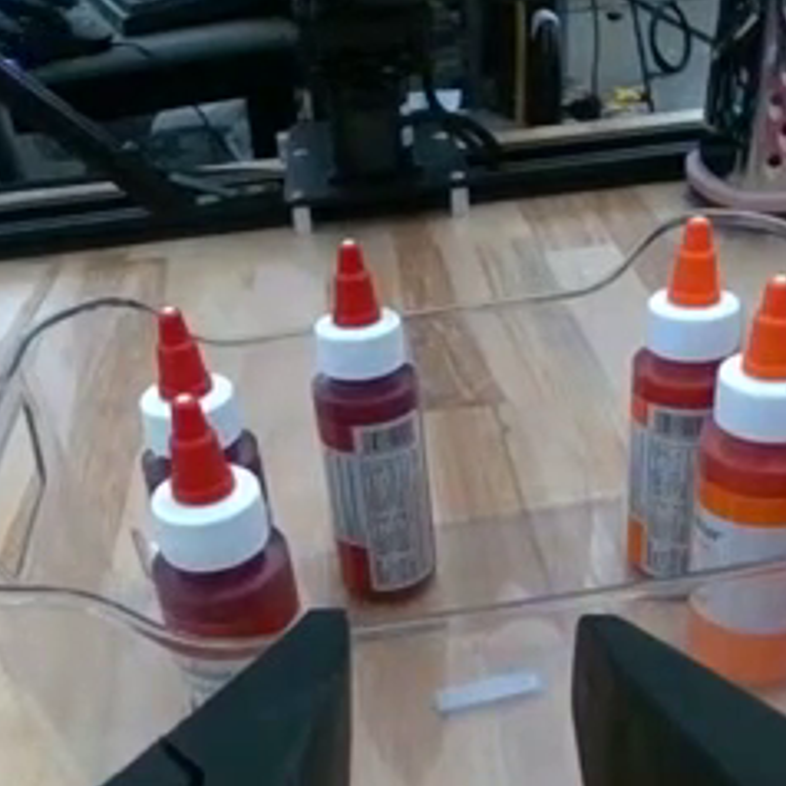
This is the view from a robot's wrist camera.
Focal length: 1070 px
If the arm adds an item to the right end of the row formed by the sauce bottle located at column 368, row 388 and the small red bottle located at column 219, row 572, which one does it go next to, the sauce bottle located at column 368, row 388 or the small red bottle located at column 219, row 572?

The sauce bottle

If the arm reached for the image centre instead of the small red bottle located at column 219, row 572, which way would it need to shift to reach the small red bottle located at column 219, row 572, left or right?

Left

